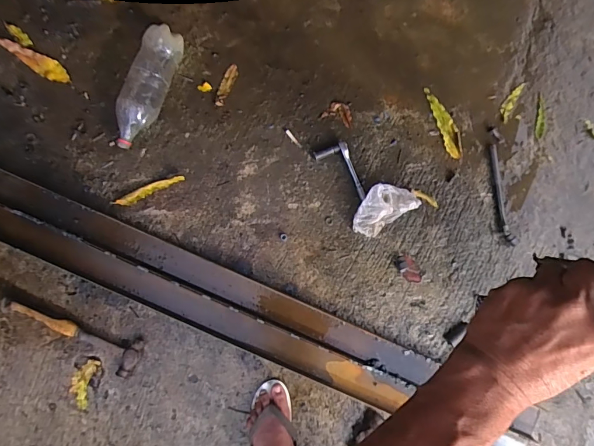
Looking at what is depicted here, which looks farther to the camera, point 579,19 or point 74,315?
point 579,19

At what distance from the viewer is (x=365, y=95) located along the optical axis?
955 mm

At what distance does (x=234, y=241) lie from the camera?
3.004 ft

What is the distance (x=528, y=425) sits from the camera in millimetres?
901

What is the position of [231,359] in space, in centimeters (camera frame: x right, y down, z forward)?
(-15.2, 31.7, 89.9)

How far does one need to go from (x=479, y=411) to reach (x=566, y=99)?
3.338 ft

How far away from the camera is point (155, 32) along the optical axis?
85.1 cm

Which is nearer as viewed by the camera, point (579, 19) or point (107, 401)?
point (107, 401)

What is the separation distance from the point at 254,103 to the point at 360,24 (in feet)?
1.097

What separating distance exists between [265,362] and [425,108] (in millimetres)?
730

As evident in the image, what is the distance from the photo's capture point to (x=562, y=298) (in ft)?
0.877

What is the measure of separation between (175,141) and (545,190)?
0.921m

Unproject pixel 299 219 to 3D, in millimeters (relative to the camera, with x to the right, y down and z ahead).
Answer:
(5, -8, 928)

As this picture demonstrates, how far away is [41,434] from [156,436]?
0.263 meters

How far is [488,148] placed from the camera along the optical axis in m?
0.964

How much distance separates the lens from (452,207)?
0.952 metres

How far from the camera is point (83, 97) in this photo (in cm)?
89.3

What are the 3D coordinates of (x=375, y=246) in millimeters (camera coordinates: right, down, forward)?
(190, 56, 932)

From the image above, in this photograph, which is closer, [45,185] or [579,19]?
[45,185]

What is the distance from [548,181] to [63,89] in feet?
3.903

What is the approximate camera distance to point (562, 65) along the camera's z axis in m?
0.994
